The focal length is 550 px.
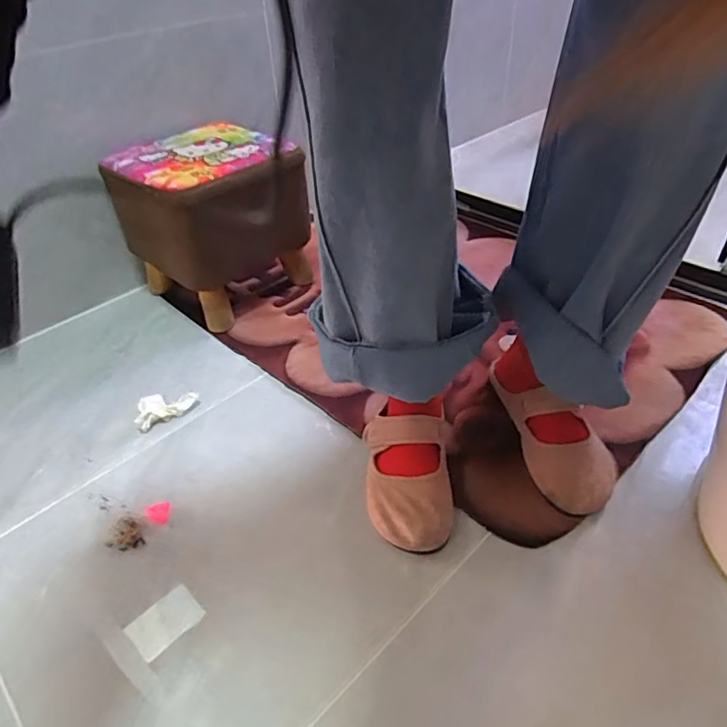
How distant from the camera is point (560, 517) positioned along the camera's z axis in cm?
62.0

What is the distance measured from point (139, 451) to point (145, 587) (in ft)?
0.669

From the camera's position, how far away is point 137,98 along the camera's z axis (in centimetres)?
90.0

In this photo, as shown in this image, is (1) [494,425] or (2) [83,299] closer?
(1) [494,425]

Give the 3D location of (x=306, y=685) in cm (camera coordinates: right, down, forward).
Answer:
(-5.2, 29.3, 50.4)

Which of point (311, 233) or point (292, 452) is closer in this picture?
point (292, 452)

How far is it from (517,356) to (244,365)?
15.96 inches

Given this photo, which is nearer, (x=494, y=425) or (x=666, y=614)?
(x=666, y=614)

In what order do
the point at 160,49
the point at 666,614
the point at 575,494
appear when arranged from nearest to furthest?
the point at 666,614, the point at 575,494, the point at 160,49

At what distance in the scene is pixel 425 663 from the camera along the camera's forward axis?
50.6 centimetres

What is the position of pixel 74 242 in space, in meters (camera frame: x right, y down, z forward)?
(-0.465, -0.194, 0.892)

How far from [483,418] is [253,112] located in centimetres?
75.8

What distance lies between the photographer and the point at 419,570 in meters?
0.580

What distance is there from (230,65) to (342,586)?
3.057ft

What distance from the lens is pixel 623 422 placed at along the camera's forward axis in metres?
0.730

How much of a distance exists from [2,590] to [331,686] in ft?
1.204

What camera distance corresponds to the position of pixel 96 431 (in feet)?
2.487

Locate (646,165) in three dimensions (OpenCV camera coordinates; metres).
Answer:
(0.214, -0.150, 0.419)

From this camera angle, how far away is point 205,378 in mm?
823

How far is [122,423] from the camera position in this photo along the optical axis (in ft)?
2.529

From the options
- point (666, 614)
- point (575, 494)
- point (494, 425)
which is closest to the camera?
point (666, 614)

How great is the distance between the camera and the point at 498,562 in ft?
1.911

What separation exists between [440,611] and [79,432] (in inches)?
20.85
